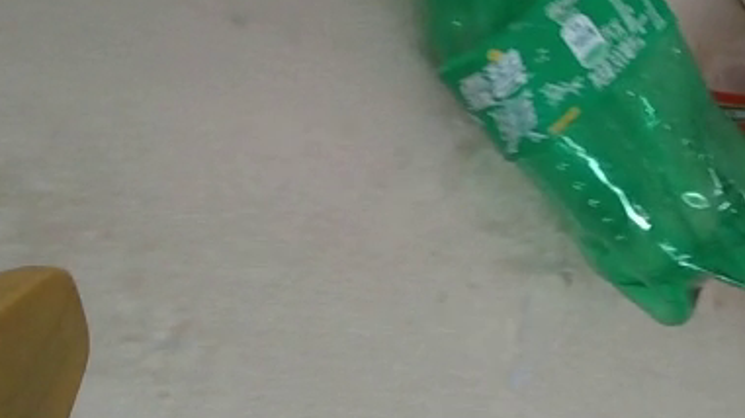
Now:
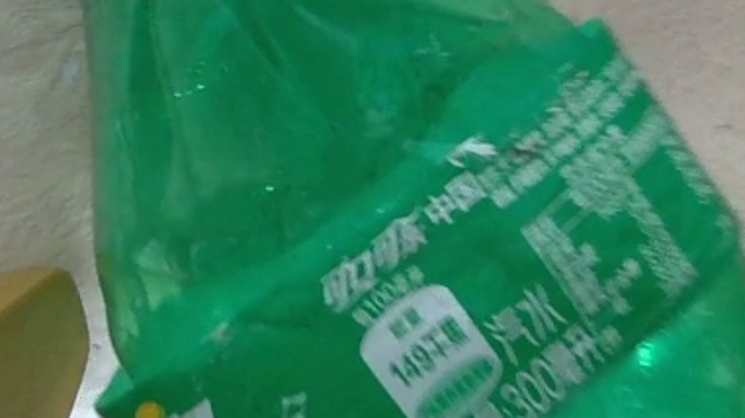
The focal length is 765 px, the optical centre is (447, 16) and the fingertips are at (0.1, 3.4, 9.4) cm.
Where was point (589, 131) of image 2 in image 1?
out of view
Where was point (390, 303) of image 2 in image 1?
[567, 18]
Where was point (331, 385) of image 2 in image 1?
[552, 46]
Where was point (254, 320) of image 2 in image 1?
[524, 21]
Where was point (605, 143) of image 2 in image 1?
out of view
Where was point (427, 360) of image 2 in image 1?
[584, 41]
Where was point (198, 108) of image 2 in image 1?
out of view
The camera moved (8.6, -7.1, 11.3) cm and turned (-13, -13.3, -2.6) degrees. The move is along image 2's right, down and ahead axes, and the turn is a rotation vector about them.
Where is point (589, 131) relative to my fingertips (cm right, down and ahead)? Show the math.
In image 1: out of view, so can't triangulate
Estimated depth: about 8.2 cm
Right of the camera = (x - centre x) * depth / focal length = (589 - 447) * 8.2 / 765 = 1.5 cm
Down from the camera = (y - centre y) * depth / focal length = (131 - 16) * 8.2 / 765 = 1.2 cm
From the fingertips = (right, down, depth) - fingertips = (1.5, 1.2, 8.2) - (0.1, 3.4, 9.4) = (1.4, -2.2, -1.2) cm
Between the fingers? no
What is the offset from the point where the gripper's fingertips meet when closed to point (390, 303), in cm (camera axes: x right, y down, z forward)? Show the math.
In image 1: (567, 18)
Lens distortion: small
With the camera's turn undone = (567, 18) rotated by (13, 13.3, 2.6) degrees = (770, -155)
Parallax in y = -155 - 303 = -458 px
Pixels from centre = -155 - 16 = -171 px
Depth = (focal length * move down - pixels from centre * move ahead) / parallax = (765 * (-7.1) - (-171) * 11.3) / (-458) = (-5431.5 - (-1932.3)) / (-458) = -3499.2 / (-458) = 7.6 cm
Right of the camera = (x - centre x) * depth / focal length = (390 - 447) * 7.6 / 765 = -0.6 cm
Down from the camera = (y - centre y) * depth / focal length = (303 - 16) * 7.6 / 765 = 2.9 cm
From the fingertips = (right, down, depth) - fingertips = (-0.6, 2.9, 7.6) - (0.1, 3.4, 9.4) = (-0.7, -0.5, -1.8) cm
Between the fingers? maybe
